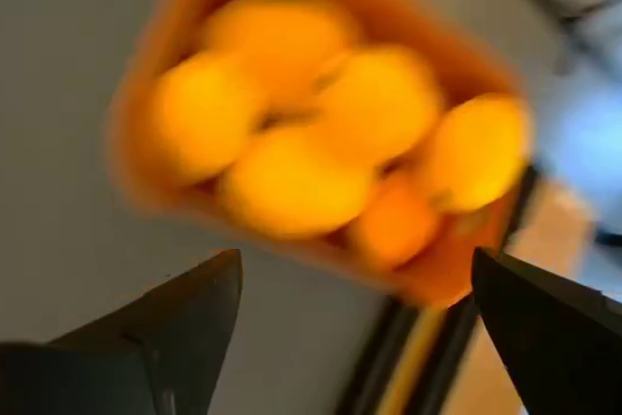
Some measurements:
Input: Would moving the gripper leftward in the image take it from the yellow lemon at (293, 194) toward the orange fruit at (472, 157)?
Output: no
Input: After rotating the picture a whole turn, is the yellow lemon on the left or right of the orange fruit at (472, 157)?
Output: left
